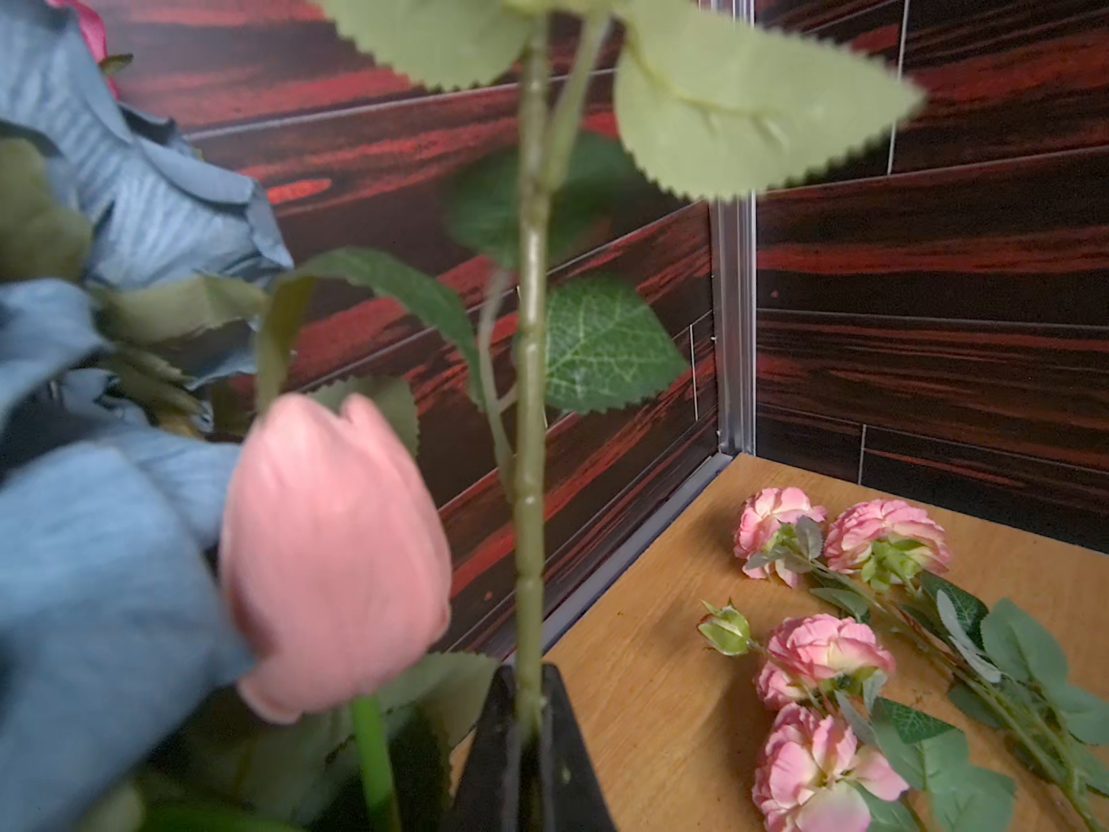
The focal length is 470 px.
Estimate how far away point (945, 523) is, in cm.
38.7
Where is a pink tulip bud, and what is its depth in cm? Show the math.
Location: (333, 555)
Edges: (309, 398), (355, 696)
Apparent size = √((355 − 309)² + (696 − 398)²) = 302 px
Actual size ≈ 4.0 cm
Depth = focal length × actual size ÷ apparent size = 470 × 4.0 ÷ 302 = 6.2 cm
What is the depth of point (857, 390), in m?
0.463
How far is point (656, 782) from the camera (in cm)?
28.8
